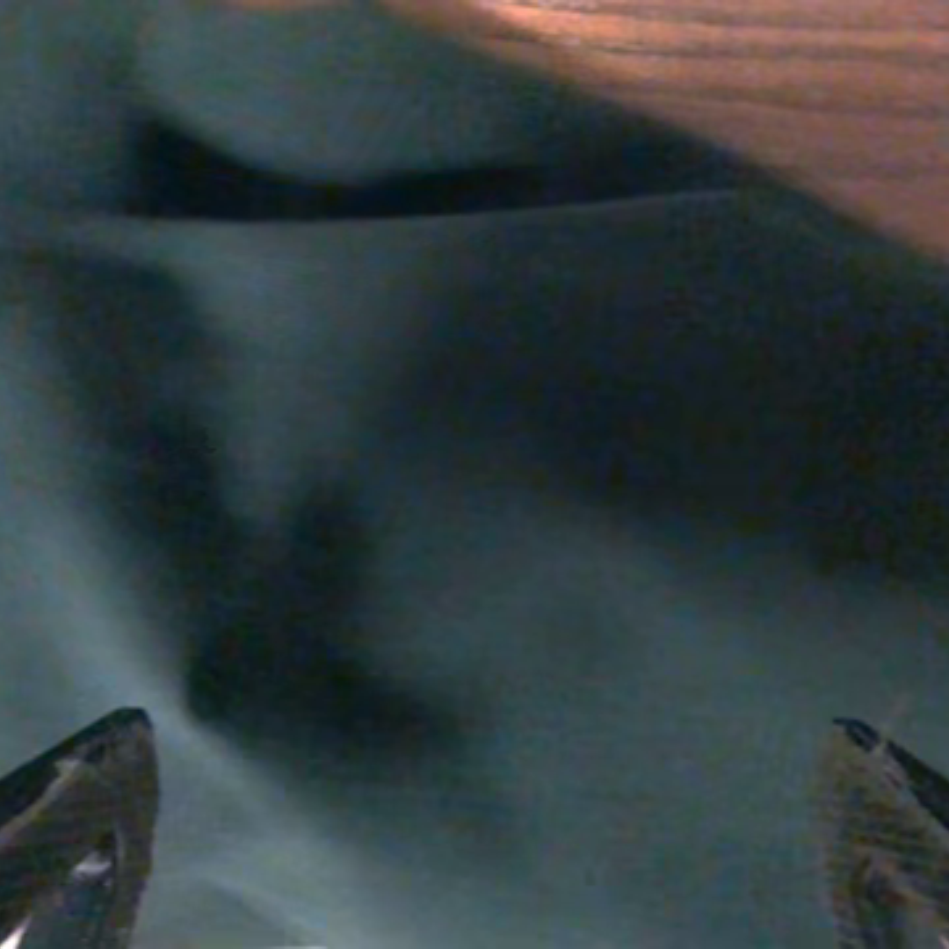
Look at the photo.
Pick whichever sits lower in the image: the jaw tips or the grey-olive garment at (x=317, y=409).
the jaw tips

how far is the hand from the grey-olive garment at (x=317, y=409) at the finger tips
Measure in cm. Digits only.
9.0

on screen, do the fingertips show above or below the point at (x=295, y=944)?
above

